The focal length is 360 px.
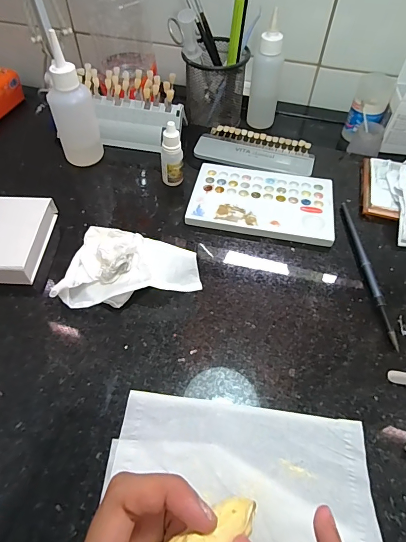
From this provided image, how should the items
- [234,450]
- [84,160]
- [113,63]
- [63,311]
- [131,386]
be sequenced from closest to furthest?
[234,450] → [131,386] → [63,311] → [84,160] → [113,63]

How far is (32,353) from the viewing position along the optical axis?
0.979 ft

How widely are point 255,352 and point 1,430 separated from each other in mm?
199

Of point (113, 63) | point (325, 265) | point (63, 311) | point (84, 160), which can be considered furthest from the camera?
point (113, 63)

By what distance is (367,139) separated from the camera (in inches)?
18.27

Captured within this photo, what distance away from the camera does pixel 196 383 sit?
289 mm

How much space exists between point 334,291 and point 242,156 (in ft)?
0.674

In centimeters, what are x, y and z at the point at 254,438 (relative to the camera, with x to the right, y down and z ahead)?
(3.6, 11.8, 26.6)

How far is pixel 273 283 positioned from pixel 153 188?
18.3 cm

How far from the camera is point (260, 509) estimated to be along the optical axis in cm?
24.1

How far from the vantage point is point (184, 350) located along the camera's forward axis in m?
0.305

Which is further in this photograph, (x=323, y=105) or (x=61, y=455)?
(x=323, y=105)

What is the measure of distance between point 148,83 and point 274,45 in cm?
16.4

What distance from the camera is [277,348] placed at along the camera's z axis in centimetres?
30.7

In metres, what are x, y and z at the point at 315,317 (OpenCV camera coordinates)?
(0.099, 0.040, 0.324)

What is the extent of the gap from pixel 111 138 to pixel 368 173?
1.043 ft

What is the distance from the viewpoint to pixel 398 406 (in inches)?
11.16

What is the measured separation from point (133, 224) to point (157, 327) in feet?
0.411

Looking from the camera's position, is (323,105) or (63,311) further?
(323,105)

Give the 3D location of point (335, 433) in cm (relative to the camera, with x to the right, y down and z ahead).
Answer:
(9.5, 11.6, 27.0)

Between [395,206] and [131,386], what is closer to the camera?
[131,386]

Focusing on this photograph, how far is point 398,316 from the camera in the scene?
327 millimetres

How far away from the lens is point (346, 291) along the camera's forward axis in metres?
0.340
